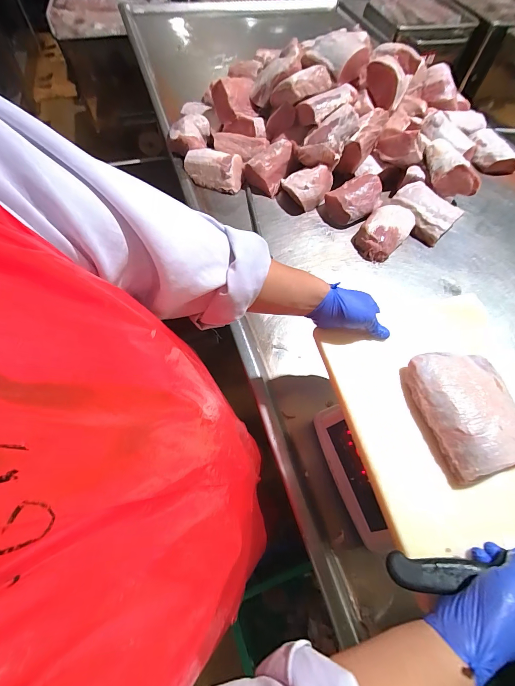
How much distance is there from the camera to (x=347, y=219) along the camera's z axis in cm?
84.7

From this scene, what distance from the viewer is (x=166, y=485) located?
0.212 m

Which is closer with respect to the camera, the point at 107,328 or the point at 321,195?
the point at 107,328

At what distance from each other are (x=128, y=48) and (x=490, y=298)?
197.3cm

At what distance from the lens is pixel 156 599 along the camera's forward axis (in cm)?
19.6

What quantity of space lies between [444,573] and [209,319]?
14.88 inches

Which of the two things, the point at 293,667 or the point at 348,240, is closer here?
the point at 293,667

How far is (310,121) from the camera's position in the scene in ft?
2.979

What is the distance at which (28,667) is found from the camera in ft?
0.434

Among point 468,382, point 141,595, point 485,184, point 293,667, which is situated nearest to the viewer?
point 141,595

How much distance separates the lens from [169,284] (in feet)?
1.084

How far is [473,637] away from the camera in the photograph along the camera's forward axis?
26.2 centimetres

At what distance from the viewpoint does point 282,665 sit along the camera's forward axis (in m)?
0.256

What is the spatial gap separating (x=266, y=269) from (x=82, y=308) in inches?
8.88

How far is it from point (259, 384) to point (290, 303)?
0.226 meters

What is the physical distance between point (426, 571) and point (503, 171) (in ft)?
4.243

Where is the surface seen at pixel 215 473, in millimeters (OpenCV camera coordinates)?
(-36, 110, 267)

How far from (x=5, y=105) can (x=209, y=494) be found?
0.329 metres

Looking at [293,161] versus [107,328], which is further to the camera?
[293,161]

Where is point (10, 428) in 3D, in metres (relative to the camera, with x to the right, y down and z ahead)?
(-0.111, 0.039, 0.144)

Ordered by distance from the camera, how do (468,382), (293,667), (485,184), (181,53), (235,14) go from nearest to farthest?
(293,667)
(468,382)
(485,184)
(181,53)
(235,14)

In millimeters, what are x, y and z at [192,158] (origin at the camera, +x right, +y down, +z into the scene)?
(-185, -525, 896)

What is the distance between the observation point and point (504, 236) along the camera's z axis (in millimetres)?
905
